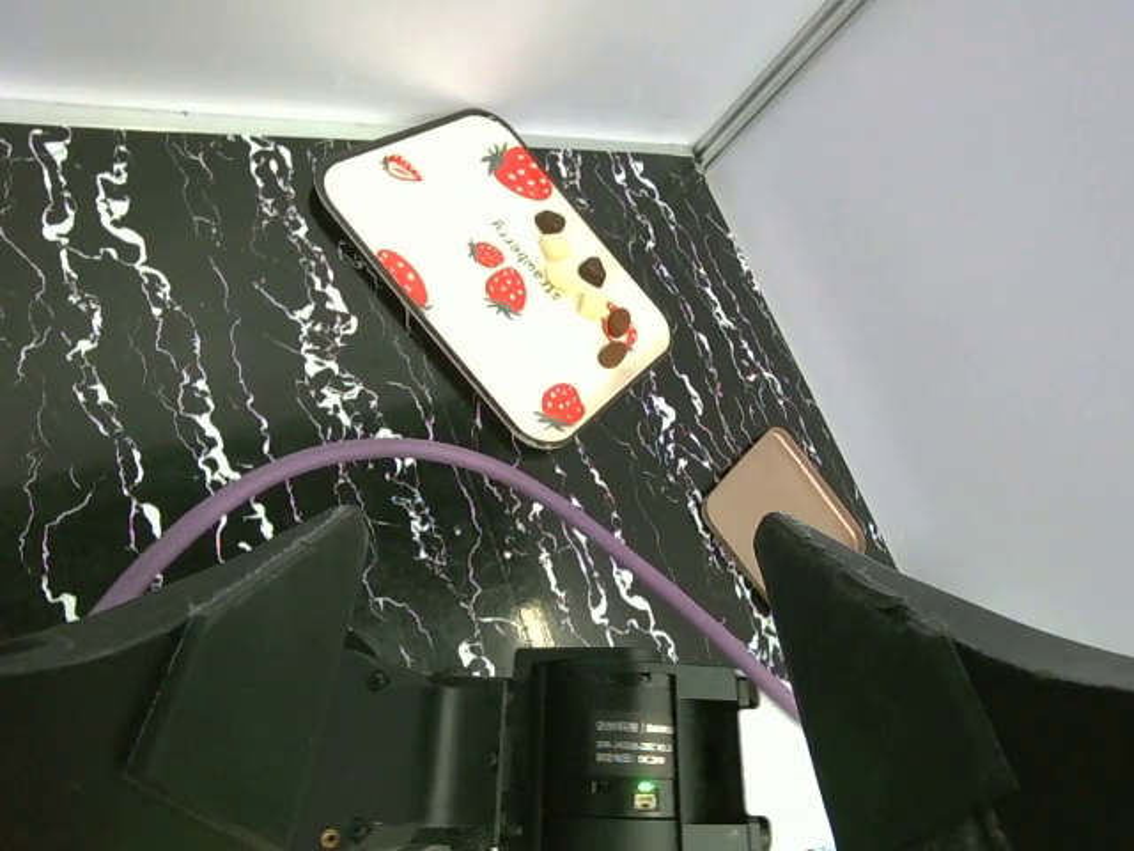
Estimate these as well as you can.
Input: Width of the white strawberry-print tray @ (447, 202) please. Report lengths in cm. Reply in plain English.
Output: The physical width of the white strawberry-print tray @ (447, 202) comes out to 35.2 cm.
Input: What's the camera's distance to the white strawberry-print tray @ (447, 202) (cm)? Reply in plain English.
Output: The depth of the white strawberry-print tray @ (447, 202) is 71.8 cm.
